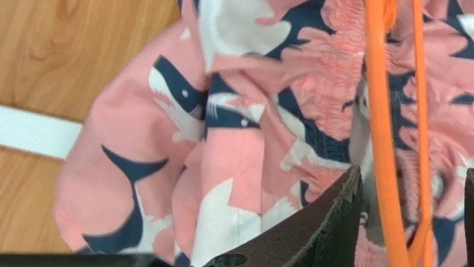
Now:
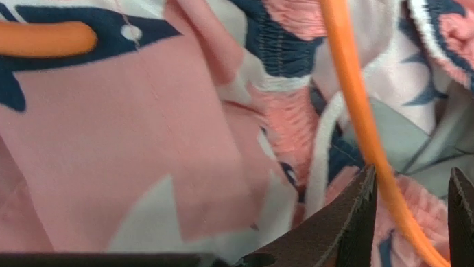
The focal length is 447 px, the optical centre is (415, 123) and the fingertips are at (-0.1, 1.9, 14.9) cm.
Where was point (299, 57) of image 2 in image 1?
[336, 149]
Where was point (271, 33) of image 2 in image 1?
[320, 136]
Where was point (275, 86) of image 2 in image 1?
[323, 164]
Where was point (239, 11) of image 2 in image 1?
[302, 124]
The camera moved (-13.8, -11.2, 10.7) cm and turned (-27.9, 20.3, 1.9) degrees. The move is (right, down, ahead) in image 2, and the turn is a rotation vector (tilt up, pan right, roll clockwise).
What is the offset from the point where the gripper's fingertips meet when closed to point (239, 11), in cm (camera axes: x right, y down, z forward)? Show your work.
Same point in image 1: (302, 124)
Lens distortion: small
Without the rotation = (302, 124) rotated by (27.9, -20.3, -1.9) degrees = (67, -130)
Parallax in x = 67 - 239 = -172 px
Pixels from centre = 67 - 415 = -348 px
Depth = (focal length * move right - pixels from centre * move ahead) / parallax = (447 * (-13.8) - (-348) * 10.7) / (-172) = (-6168.6 - (-3723.6)) / (-172) = -2445 / (-172) = 14.2 cm
Right of the camera = (x - centre x) * depth / focal length = (239 - 415) * 14.2 / 447 = -5.6 cm
Down from the camera = (y - centre y) * depth / focal length = (11 - 123) * 14.2 / 447 = -3.6 cm
From the fingertips = (right, down, depth) - fingertips = (-5.6, -3.6, 14.2) - (-0.1, 1.9, 14.9) = (-5.5, -5.5, -0.7) cm
If I closed now, would that point be between the fingertips? no
